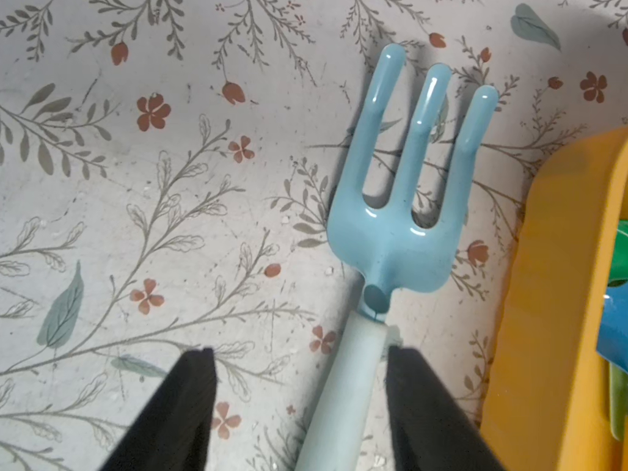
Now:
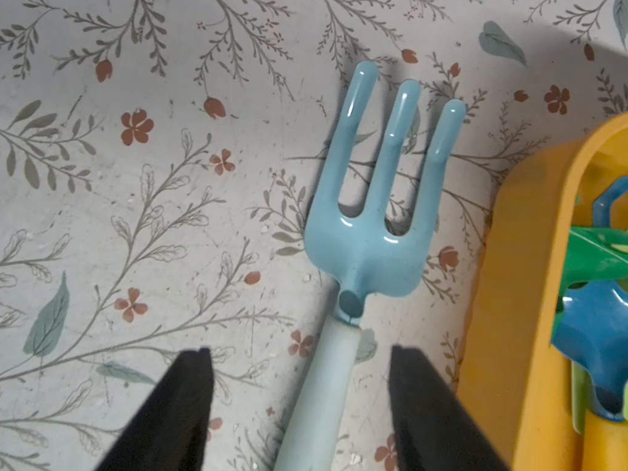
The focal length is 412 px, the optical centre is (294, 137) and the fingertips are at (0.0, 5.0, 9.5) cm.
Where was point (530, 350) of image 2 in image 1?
[576, 350]
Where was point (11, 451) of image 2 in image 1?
[25, 445]
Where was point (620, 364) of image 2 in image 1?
out of view
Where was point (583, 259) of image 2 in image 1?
[623, 255]
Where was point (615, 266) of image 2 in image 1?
out of view
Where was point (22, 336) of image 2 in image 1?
[36, 327]
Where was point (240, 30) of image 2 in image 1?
[260, 12]
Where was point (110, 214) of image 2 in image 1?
[125, 201]
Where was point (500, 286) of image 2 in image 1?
[536, 283]
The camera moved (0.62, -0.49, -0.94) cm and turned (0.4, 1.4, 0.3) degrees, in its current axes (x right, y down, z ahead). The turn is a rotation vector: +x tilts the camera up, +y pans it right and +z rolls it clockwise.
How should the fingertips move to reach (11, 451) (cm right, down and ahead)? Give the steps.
Match in image 1: (25, 445)
Lens distortion: small
With the camera's turn undone = (25, 445) rotated by (-0.4, -1.4, -0.3) degrees = (11, 456)
Parallax in y = 456 − 451 = 5 px, too small to triangulate
Depth ≈ 18.0 cm
Right of the camera ≈ -12.4 cm
Down from the camera ≈ 12.9 cm
From the fingertips = (right, down, depth) − fingertips = (-12.4, 12.9, 18.0) − (0.0, 5.0, 9.5) = (-12.4, 7.9, 8.5) cm
If I closed now, would that point be between the fingertips? no
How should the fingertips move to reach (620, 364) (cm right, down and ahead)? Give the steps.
Match in image 1: out of view, so can't triangulate
Depth ≈ 20.7 cm
Right of the camera ≈ 16.4 cm
Down from the camera ≈ 10.7 cm
From the fingertips = (right, down, depth) − fingertips = (16.4, 10.7, 20.7) − (0.0, 5.0, 9.5) = (16.4, 5.7, 11.2) cm
If I closed now, would that point be between the fingertips? no
